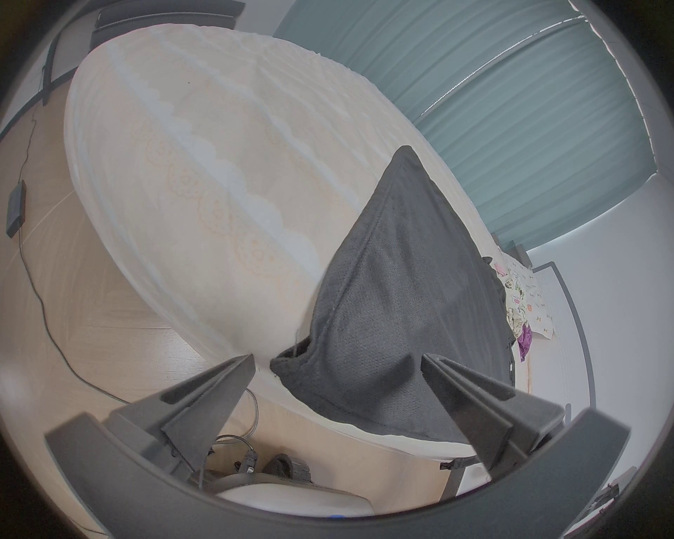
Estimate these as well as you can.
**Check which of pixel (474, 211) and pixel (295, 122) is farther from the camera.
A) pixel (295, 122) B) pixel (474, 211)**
B

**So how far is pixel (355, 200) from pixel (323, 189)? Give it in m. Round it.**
0.03 m.

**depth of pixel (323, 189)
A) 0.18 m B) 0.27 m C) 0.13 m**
C

